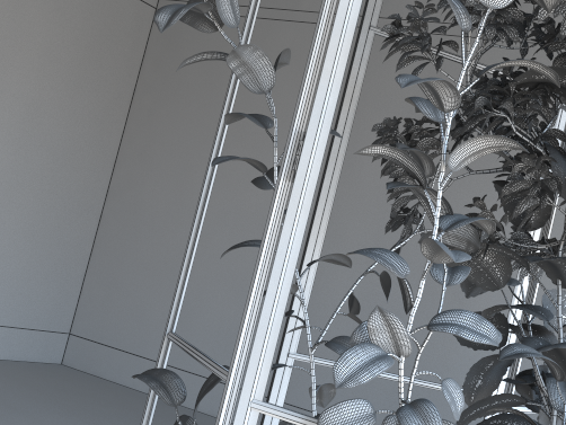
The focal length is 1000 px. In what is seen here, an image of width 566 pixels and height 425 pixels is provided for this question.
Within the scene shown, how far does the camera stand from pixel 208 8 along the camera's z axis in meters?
2.28

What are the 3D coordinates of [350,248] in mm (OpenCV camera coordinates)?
(591, 316, 8755)

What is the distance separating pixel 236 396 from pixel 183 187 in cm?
785

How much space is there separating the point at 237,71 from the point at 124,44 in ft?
26.9

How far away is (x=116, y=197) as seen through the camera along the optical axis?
1033 centimetres

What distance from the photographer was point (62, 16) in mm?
9550

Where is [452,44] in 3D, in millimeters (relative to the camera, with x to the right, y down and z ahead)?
(473, -469, 2761)

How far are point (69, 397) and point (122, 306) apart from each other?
1690 mm

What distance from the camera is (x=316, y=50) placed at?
216 centimetres

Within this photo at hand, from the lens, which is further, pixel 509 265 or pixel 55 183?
pixel 55 183

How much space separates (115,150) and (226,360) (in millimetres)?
2591

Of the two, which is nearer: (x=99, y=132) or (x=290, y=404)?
(x=290, y=404)

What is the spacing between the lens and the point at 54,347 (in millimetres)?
10196

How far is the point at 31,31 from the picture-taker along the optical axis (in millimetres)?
9288

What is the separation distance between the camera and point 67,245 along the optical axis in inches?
397

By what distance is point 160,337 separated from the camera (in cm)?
969

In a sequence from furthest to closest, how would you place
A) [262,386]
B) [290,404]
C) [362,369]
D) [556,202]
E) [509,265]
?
[290,404]
[556,202]
[509,265]
[262,386]
[362,369]

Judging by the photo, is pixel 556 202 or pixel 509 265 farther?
pixel 556 202

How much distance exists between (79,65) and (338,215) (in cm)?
299

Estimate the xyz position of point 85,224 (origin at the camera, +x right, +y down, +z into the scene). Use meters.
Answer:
(-1.97, 0.12, 10.24)

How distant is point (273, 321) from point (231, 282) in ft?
24.0

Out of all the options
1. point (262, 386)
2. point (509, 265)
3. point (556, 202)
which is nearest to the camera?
point (262, 386)

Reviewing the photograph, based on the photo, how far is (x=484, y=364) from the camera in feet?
9.55
